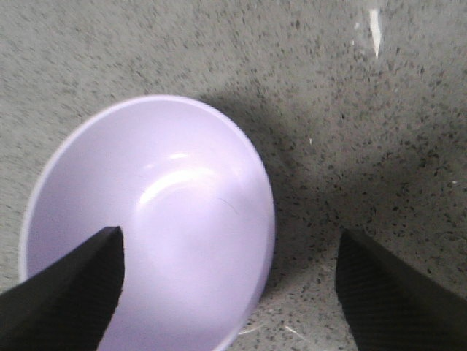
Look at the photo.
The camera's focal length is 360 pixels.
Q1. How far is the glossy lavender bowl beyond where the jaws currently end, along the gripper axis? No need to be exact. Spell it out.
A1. ninety-two millimetres

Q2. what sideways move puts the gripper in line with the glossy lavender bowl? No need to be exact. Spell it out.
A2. left by forty millimetres

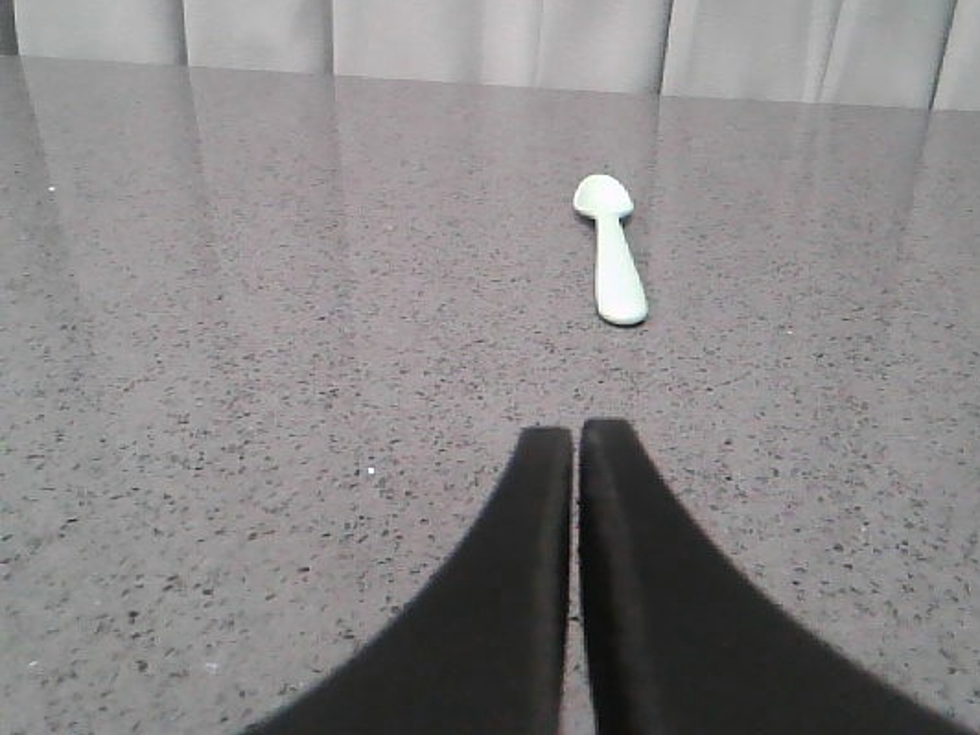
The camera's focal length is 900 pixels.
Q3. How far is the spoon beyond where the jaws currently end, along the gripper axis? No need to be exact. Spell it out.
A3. three hundred seventy-five millimetres

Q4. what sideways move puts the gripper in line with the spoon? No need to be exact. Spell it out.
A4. right by twenty-three millimetres

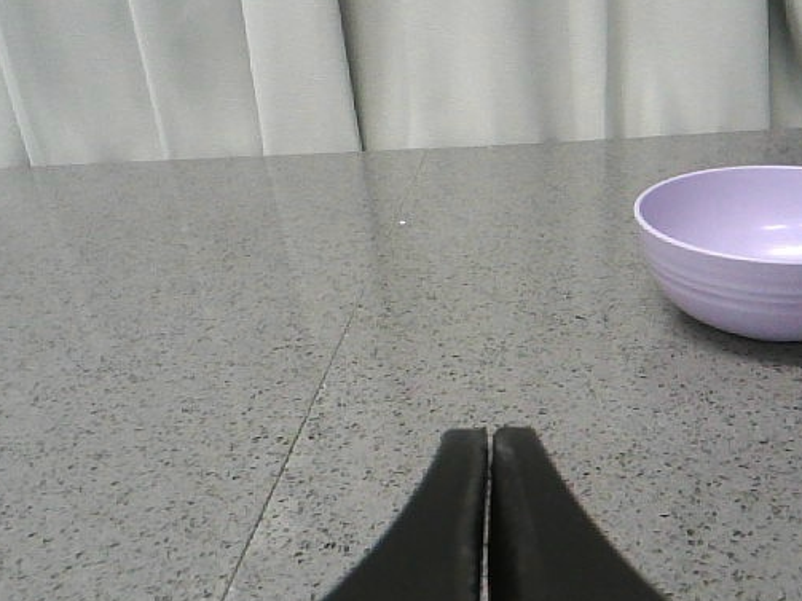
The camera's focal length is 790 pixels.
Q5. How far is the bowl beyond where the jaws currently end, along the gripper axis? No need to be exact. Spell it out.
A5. two hundred twelve millimetres

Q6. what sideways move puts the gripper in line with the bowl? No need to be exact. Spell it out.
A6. right by one hundred thirty-two millimetres

